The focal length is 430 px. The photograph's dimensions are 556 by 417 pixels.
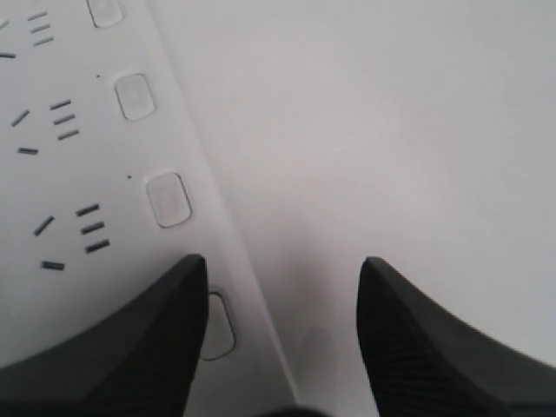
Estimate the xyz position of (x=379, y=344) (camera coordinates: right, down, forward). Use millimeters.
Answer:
(24, 36, 101)

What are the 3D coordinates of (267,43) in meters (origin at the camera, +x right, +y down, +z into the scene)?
(-0.004, -0.061, 0.179)

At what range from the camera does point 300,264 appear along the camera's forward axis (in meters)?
0.151

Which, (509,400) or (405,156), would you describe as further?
(405,156)

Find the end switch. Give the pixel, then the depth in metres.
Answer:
(219, 326), 0.133 metres

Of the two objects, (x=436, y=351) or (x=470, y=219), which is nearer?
(x=436, y=351)

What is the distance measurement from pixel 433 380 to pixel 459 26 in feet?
0.508

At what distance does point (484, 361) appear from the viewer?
6.7 centimetres

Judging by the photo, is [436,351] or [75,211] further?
[75,211]

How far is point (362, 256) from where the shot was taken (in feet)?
0.495

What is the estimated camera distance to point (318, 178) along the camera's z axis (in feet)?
0.526

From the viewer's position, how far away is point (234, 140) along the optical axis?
16.6cm

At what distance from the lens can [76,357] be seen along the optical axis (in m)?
0.066

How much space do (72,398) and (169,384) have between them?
39 mm

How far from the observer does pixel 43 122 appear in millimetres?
151

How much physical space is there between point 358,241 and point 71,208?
0.320 feet

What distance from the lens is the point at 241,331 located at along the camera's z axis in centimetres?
13.5
